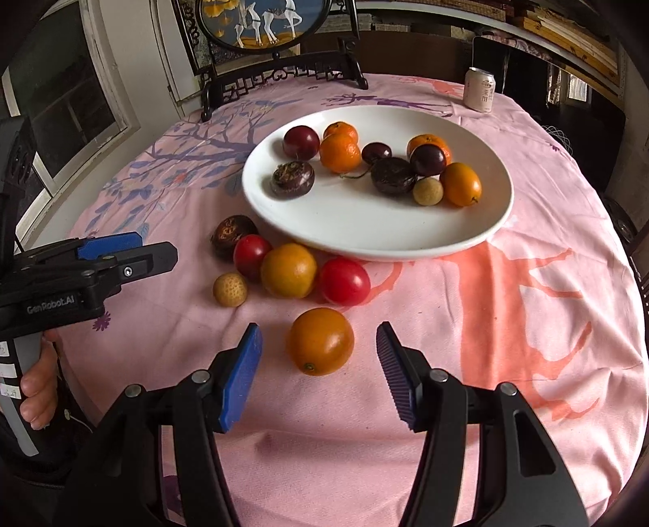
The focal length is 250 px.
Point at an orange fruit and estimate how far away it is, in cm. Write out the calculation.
Pixel: (321, 335)
Endpoints: (292, 359), (348, 322)
Span in the image = sqrt((348 - 292)^2 + (359 - 322)^2) = 67 px
Physical span ≈ 3.4 cm
Distance = focal length * physical span / span in the image = 250 * 3.4 / 67 = 12.7 cm
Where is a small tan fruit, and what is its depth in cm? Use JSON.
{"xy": [231, 290], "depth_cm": 15.6}
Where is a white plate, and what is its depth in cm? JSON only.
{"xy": [343, 216], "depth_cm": 19.9}
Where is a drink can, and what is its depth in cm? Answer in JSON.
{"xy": [478, 81], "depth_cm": 30.6}
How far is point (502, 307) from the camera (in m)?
0.138
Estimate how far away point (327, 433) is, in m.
0.112
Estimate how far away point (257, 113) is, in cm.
40.7
